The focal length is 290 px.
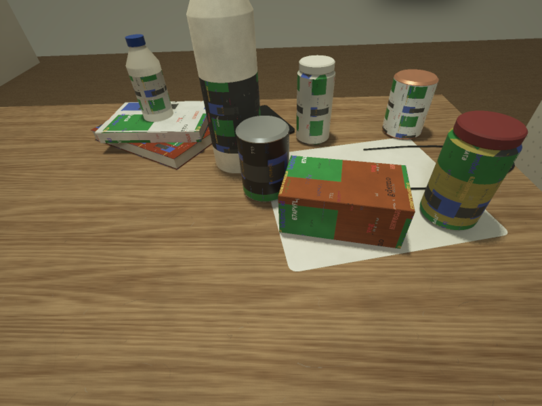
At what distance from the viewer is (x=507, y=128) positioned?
314 mm

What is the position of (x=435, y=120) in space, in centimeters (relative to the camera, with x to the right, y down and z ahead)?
(35.1, -17.7, 62.5)

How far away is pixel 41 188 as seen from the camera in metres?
0.501

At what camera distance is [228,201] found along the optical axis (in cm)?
45.5

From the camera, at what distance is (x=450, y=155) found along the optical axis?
1.124 ft

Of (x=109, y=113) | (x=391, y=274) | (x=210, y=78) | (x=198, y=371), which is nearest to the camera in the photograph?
(x=198, y=371)

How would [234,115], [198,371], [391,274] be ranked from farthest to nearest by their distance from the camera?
[234,115]
[391,274]
[198,371]

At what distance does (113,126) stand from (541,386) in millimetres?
692

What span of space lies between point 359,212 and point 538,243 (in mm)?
239

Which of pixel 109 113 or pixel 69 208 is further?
pixel 109 113

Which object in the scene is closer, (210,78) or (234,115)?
(210,78)

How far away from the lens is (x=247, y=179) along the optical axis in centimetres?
42.9

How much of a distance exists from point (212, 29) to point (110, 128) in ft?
1.018

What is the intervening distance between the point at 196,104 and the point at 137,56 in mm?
147

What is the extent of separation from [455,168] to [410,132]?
0.240m

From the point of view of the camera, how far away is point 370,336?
0.966ft

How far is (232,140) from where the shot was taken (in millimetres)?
467

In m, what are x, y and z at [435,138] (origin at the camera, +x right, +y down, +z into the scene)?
(0.321, -0.126, 0.570)

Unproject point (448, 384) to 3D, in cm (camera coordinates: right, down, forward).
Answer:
(15.8, 16.1, 26.1)

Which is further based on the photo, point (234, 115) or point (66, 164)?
point (66, 164)

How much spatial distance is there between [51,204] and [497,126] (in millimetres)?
620

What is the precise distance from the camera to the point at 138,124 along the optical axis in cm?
56.3

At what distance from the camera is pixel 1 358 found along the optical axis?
293 mm
